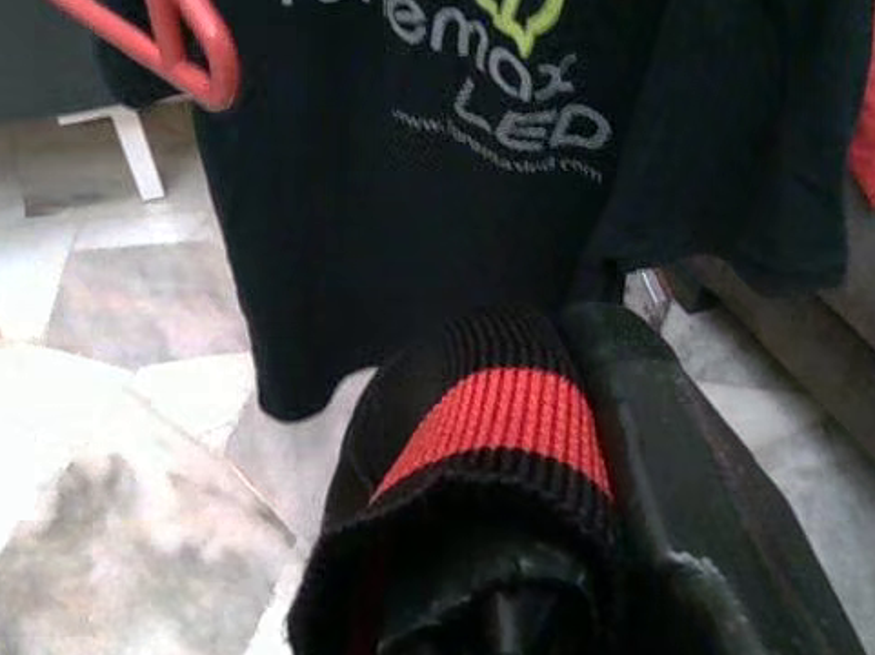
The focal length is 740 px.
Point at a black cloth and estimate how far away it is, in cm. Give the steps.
Pixel: (475, 120)
Edges: (210, 178), (841, 178)
Size in the image = 841 − 210 = 631 px
Physical size ≈ 38.6 cm
Distance = focal length × physical size / size in the image = 740 × 38.6 / 631 = 45.3 cm
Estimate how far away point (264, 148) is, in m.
0.487
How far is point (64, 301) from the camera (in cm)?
107.7
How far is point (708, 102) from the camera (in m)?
0.367
